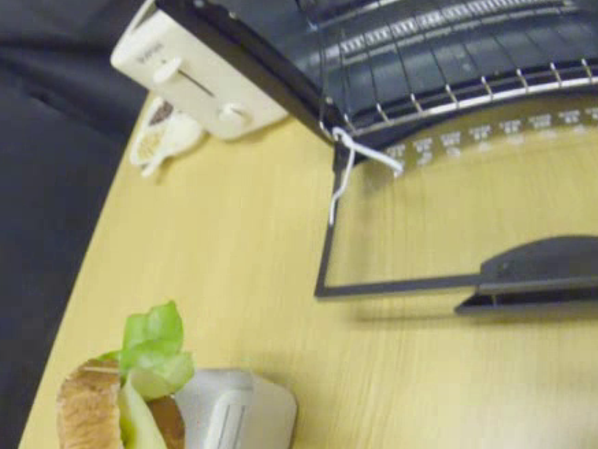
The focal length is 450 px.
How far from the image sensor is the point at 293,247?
0.334 metres

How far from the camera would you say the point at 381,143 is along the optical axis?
0.313 metres

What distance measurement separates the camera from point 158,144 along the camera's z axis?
557 millimetres

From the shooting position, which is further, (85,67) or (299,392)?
(85,67)

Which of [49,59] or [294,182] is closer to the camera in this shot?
[294,182]

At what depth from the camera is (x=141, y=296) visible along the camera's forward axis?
427 mm

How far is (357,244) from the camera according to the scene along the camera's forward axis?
29.9cm

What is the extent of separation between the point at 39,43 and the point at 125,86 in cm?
20.3

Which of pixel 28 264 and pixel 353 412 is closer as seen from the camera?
pixel 353 412

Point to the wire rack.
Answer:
[465,81]

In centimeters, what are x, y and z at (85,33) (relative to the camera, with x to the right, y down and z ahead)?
(-33.6, -42.8, 70.0)

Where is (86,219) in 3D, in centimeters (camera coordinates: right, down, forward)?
(-43.9, -2.2, 87.1)

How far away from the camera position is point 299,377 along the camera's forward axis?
0.269 m

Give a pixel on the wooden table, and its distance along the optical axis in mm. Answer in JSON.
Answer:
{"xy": [465, 430], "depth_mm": 193}

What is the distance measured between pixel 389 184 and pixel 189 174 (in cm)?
25.6

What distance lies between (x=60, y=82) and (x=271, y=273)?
2.480 feet

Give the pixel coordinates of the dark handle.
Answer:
[561, 273]

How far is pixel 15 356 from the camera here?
72.3cm

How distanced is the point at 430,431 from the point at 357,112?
231mm

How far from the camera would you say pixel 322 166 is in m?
0.360
